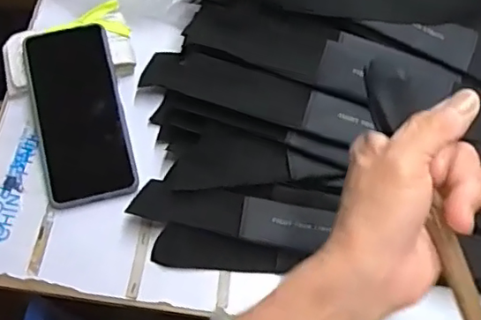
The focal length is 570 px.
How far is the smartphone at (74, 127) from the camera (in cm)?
51.9
